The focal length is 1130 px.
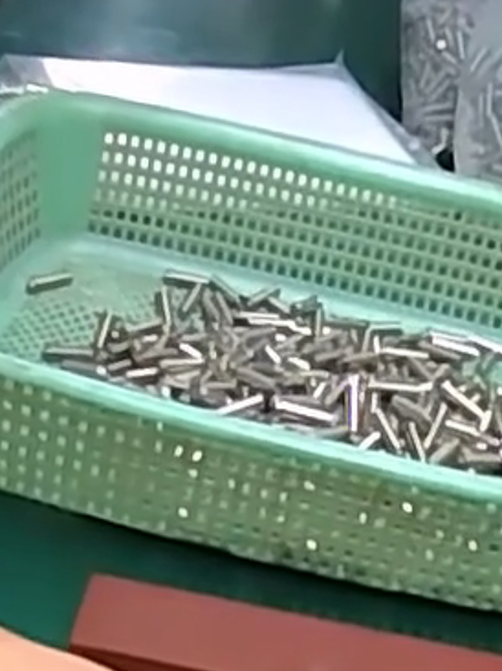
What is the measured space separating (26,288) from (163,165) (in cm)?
18.5

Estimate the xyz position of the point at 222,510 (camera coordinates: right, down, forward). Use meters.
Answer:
(-0.009, 0.056, 0.373)

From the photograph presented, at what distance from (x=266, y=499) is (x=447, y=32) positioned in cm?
47.5

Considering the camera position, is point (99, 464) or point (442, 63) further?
point (442, 63)

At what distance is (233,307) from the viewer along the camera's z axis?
0.520 meters

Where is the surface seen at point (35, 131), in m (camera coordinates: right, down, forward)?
(-0.094, -0.089, 0.488)

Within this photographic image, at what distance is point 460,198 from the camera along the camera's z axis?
1.692 feet

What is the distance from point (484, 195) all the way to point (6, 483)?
0.256 metres

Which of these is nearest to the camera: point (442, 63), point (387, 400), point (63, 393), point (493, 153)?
point (63, 393)

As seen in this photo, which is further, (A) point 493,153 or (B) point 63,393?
(A) point 493,153

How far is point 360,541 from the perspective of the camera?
1.221ft

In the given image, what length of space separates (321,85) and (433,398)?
13.77 inches

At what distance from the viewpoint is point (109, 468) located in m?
0.368

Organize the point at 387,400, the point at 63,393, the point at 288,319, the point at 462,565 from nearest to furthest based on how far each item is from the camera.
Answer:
the point at 63,393 → the point at 462,565 → the point at 387,400 → the point at 288,319

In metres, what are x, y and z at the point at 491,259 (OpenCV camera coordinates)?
(0.112, -0.035, 0.524)

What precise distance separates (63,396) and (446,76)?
480mm

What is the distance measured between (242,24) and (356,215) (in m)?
0.693

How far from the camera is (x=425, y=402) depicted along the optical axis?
44.2cm

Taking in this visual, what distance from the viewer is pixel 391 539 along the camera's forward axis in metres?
0.369

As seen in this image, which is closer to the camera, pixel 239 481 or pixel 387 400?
pixel 239 481

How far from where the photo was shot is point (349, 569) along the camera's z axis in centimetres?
38.3

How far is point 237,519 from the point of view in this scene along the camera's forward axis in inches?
14.77

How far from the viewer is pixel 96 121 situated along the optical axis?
50.9 centimetres
